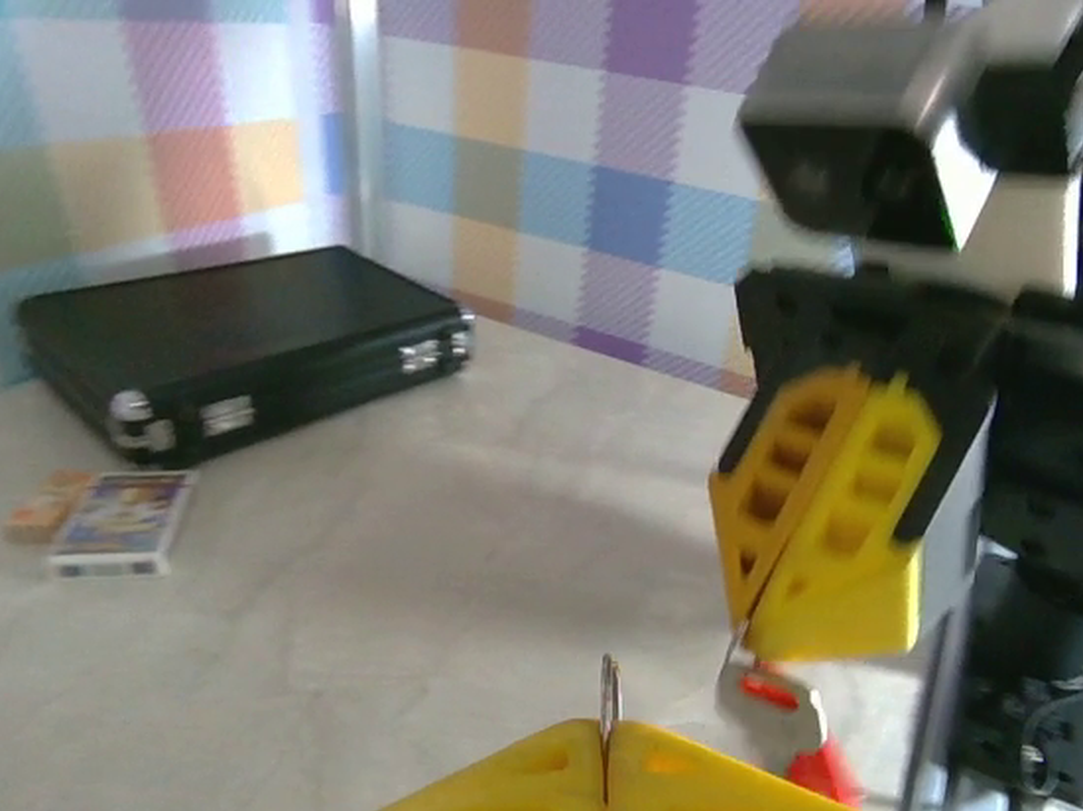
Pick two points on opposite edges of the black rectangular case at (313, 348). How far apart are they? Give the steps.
True size ~ 32.2 cm
Endpoints: (55, 390), (473, 322)
Apparent size = sqrt((473 - 55)**2 + (390 - 322)**2) = 423 px
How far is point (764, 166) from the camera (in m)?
0.158
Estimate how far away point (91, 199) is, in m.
0.659
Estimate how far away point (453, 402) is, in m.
0.670
